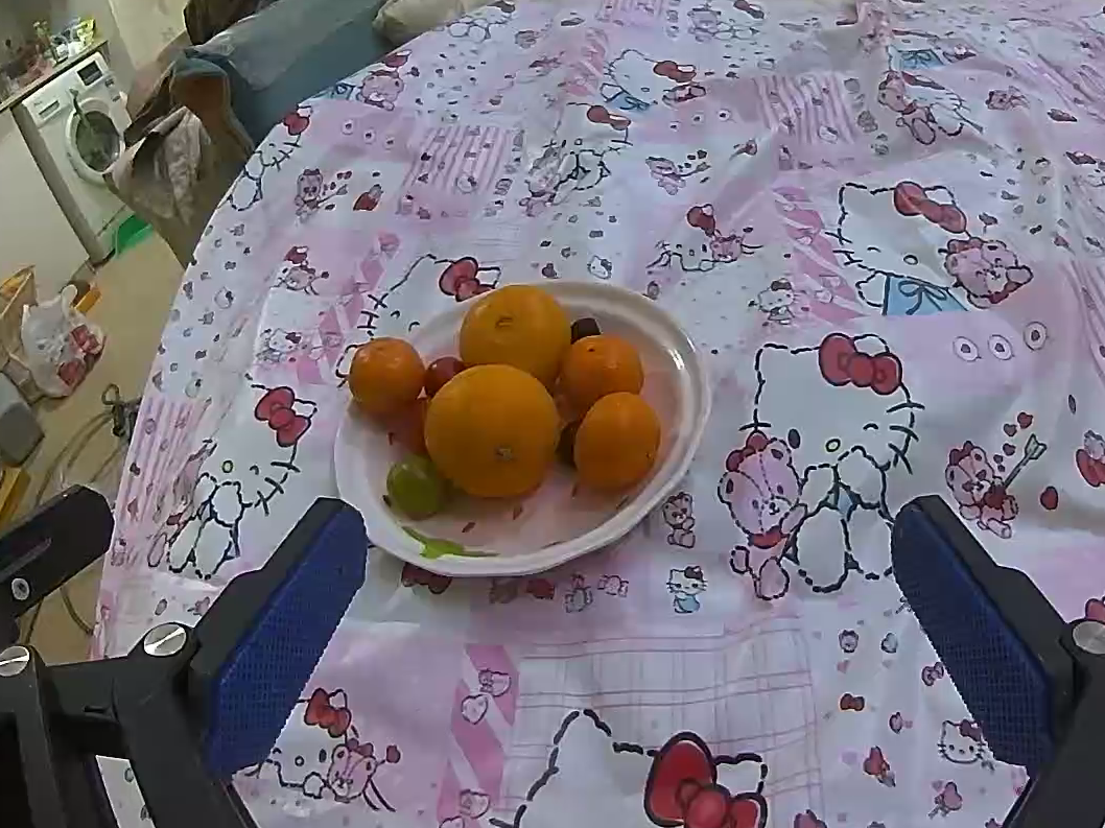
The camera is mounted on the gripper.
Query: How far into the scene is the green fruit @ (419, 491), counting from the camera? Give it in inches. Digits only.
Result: 11.5
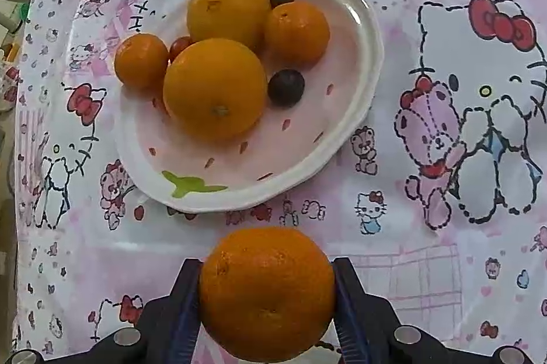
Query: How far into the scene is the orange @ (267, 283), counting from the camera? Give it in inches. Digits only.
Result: 3.8
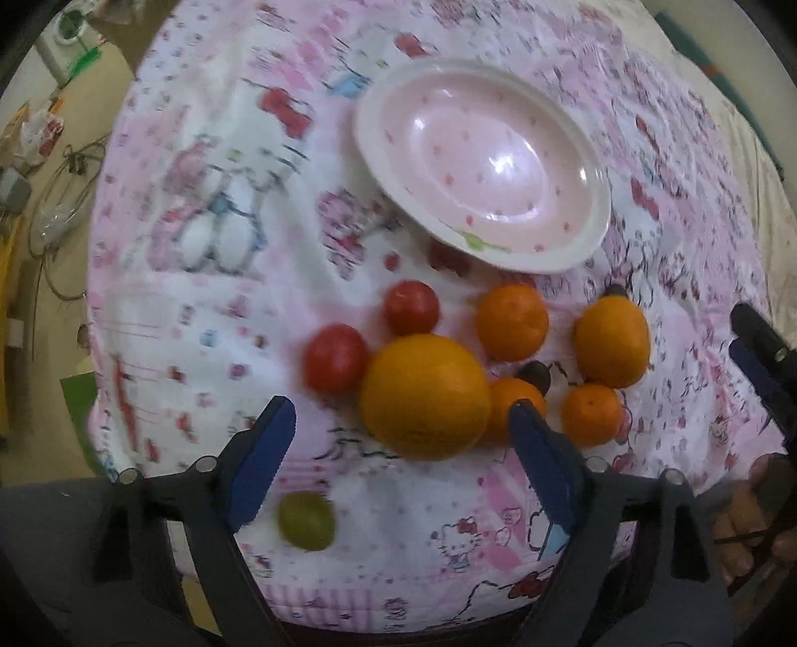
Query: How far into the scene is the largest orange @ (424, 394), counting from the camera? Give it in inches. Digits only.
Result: 4.8
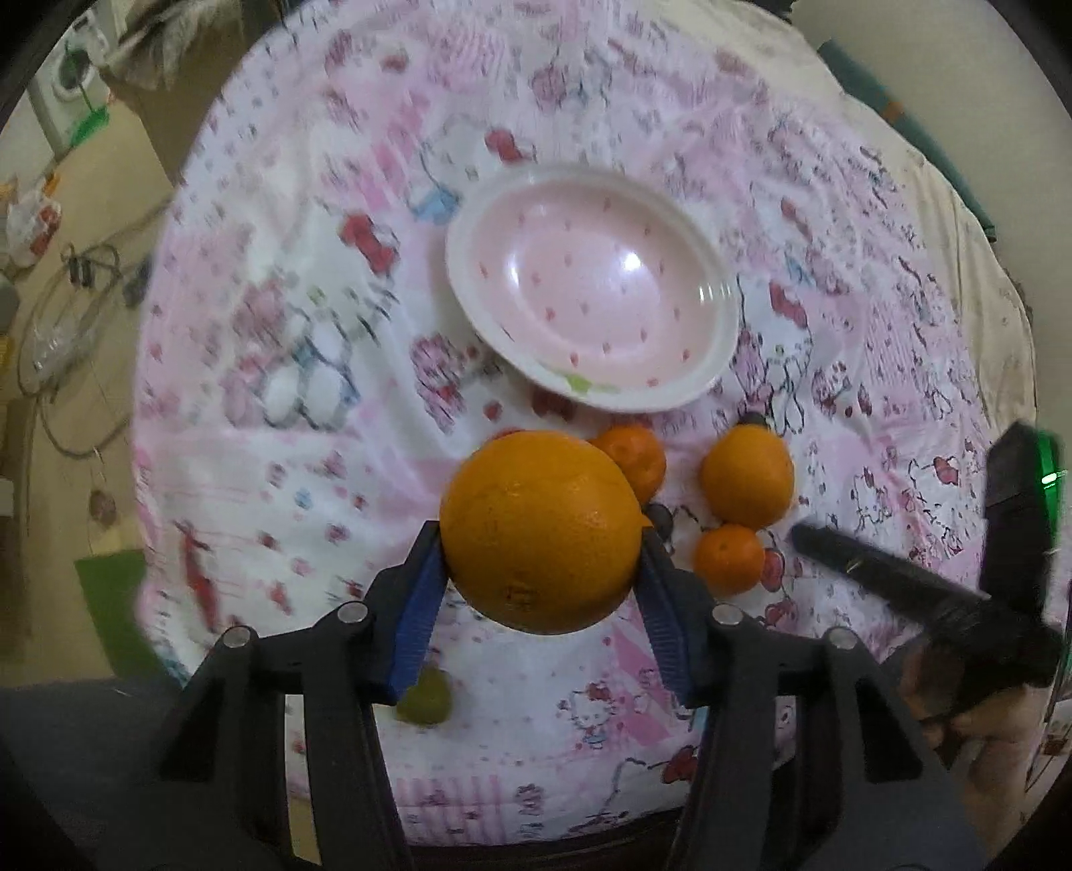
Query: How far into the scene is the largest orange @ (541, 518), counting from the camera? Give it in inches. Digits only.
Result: 3.8
